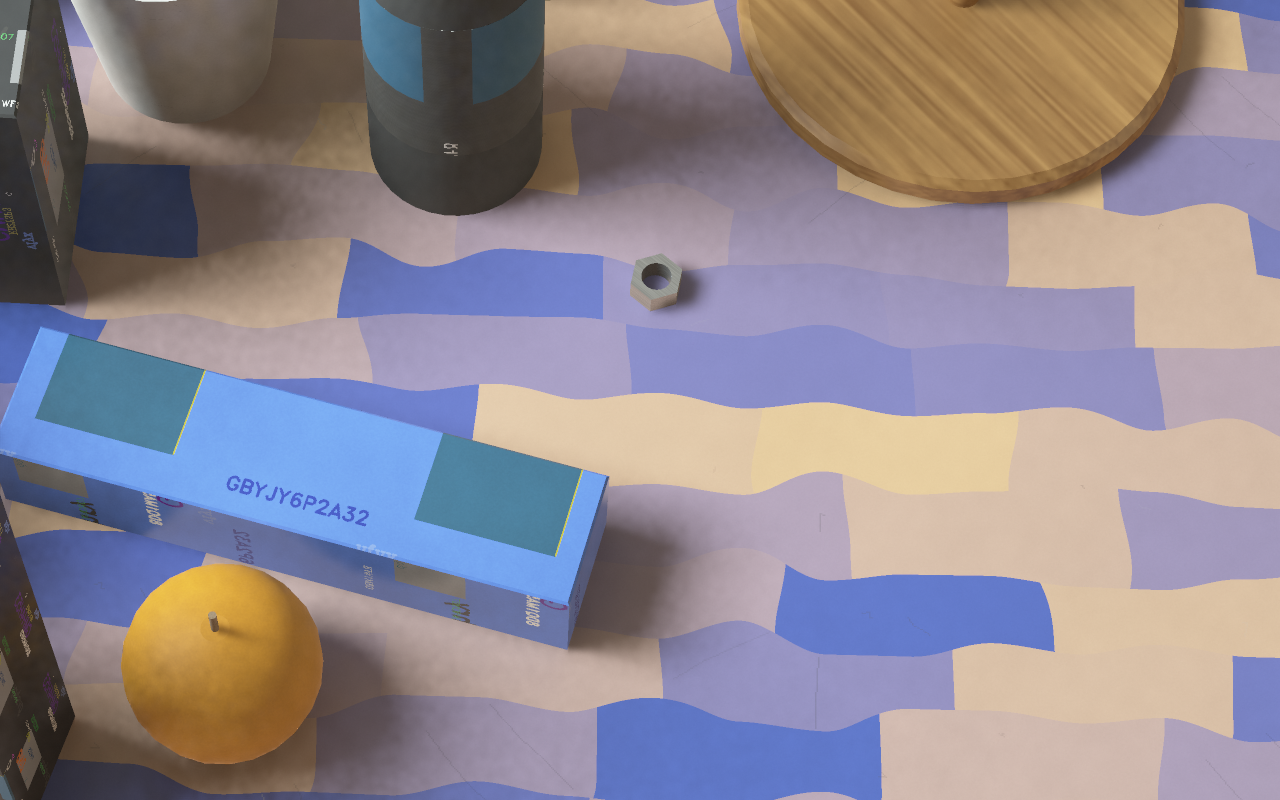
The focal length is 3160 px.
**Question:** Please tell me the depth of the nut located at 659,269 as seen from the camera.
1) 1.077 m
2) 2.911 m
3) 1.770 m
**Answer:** 1

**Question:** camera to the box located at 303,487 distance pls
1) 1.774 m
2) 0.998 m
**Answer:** 2

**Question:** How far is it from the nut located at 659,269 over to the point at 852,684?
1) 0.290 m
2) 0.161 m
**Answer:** 2

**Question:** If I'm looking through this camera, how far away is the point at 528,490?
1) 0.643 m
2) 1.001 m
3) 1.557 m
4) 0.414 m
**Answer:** 2

